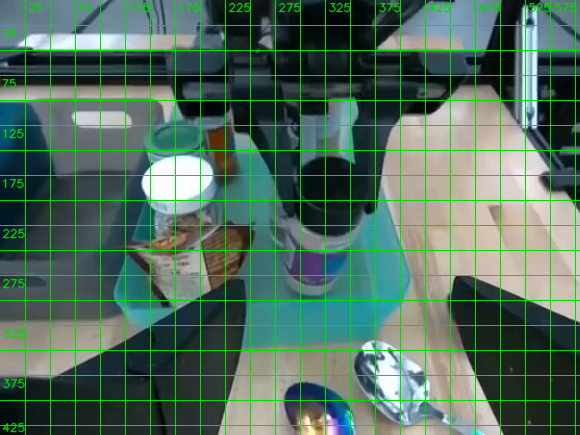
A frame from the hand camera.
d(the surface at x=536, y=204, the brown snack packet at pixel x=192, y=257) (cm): 34
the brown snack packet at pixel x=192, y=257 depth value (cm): 22
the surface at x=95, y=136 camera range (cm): 40
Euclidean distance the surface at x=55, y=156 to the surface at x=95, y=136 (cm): 5
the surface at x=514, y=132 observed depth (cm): 47
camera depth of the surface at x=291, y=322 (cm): 25
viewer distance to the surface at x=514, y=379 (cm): 8
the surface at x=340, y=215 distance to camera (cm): 22
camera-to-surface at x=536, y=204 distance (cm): 38
